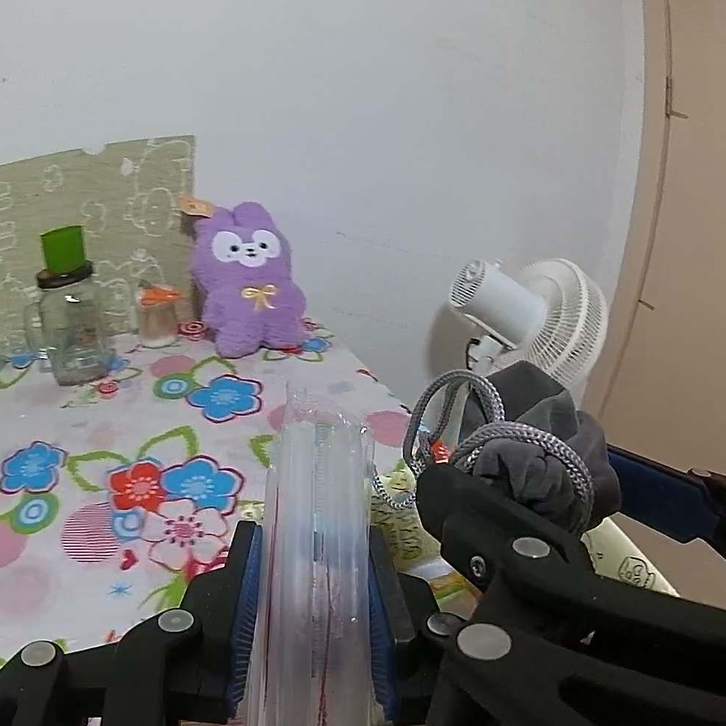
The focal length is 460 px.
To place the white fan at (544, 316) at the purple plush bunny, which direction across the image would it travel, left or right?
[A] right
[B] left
[B]
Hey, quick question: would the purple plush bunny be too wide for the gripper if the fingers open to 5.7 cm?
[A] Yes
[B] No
[A]
